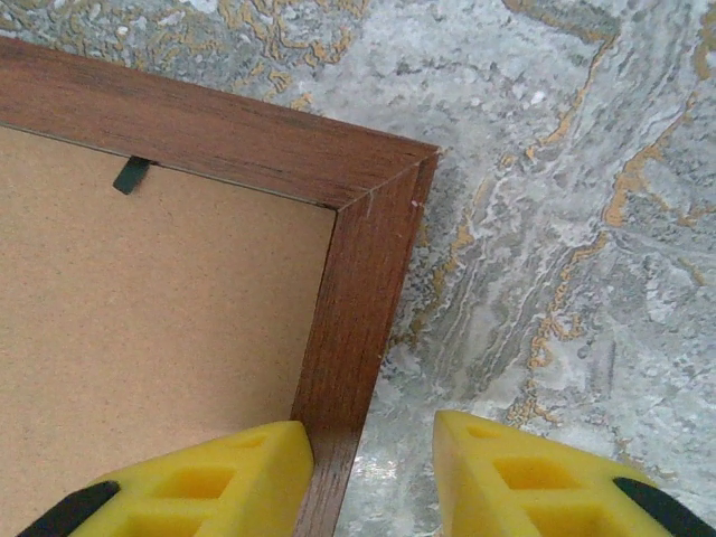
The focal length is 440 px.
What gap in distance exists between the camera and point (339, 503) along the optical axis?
0.328 feet

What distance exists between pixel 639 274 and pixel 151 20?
0.117 m

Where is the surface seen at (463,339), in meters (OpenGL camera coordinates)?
(0.024, -0.016, -0.100)

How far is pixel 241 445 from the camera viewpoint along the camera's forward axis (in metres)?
0.076

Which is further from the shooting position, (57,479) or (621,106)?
(57,479)

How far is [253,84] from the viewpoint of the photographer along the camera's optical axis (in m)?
0.091

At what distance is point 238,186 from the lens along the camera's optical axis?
0.296 ft

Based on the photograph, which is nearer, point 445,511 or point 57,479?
point 445,511

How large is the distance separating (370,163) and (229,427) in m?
0.071

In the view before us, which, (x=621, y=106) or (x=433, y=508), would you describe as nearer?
(x=621, y=106)

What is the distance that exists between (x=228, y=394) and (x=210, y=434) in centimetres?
1.2

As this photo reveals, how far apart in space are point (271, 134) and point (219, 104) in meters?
0.011

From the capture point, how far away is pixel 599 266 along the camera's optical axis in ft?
0.312

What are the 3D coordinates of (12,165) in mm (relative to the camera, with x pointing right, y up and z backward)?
(-75, 22, -93)

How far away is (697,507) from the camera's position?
4.18 inches

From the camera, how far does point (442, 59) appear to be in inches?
3.46

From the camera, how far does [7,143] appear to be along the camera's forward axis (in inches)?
3.63
